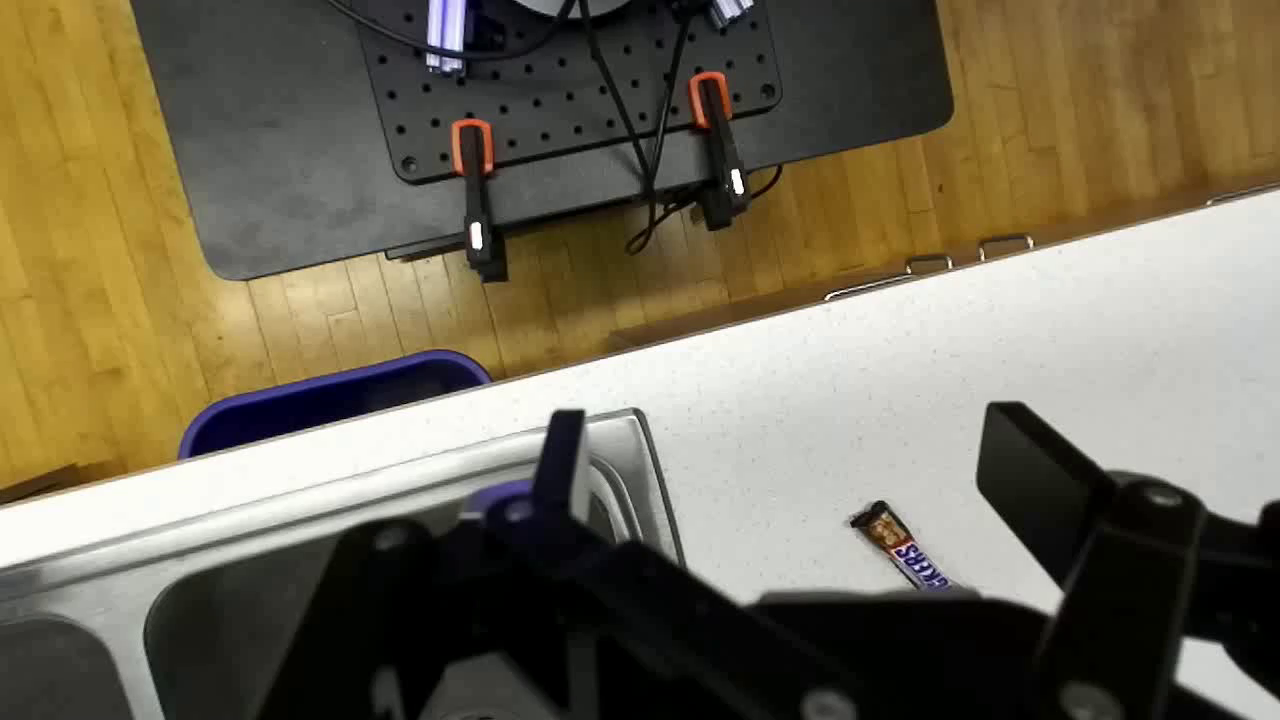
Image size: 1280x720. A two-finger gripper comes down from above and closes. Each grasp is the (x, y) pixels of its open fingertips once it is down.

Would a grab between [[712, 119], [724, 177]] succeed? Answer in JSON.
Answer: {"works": false, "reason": "too_narrow"}

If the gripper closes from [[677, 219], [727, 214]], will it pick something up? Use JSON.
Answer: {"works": false, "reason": "finger_hits_object"}

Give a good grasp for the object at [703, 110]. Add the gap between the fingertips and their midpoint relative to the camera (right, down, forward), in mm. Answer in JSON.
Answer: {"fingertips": [[696, 147], [738, 142]], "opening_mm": 34, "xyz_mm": [55, -162, 570]}

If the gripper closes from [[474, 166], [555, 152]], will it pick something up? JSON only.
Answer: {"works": false, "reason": "finger_hits_object"}

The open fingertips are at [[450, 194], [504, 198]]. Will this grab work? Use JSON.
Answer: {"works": true}

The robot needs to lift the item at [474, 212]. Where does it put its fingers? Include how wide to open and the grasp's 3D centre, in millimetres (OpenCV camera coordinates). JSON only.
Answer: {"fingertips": [[455, 196], [500, 192]], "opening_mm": 33, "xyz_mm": [-126, -118, 546]}

